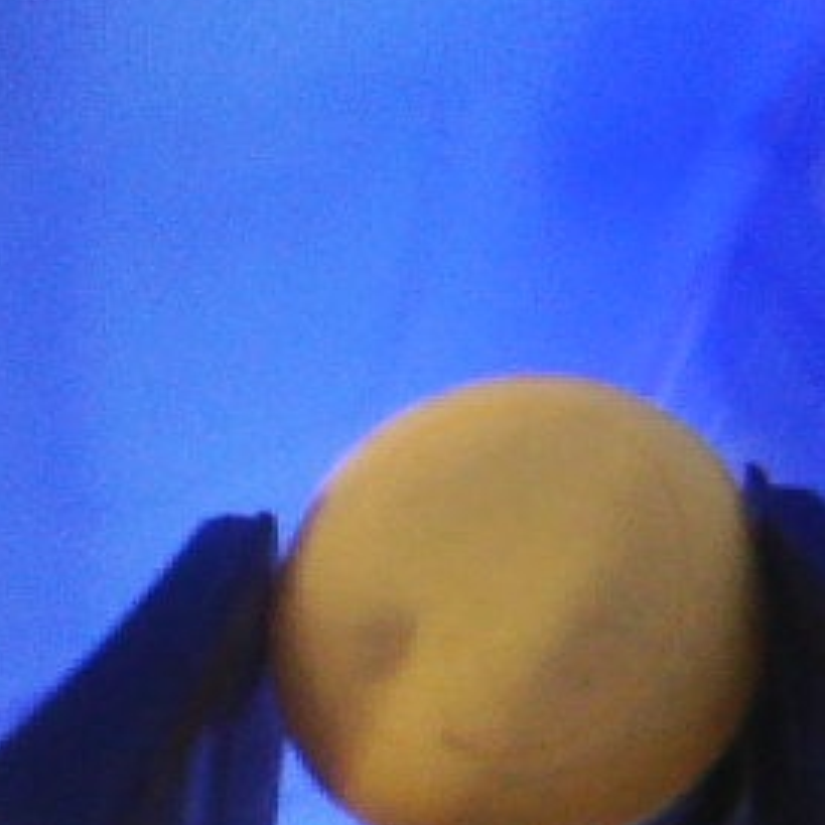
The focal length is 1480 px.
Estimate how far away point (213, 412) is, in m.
0.175
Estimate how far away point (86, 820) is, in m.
0.074
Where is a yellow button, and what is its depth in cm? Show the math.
Pixel: (515, 633)
Opposite edges: (276, 624), (757, 624)
Apparent span = 757 - 276 = 481 px
Physical span ≈ 3.4 cm
Depth = focal length · physical span / apparent span = 1480 · 3.4 / 481 = 10.5 cm
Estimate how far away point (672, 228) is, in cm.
20.4
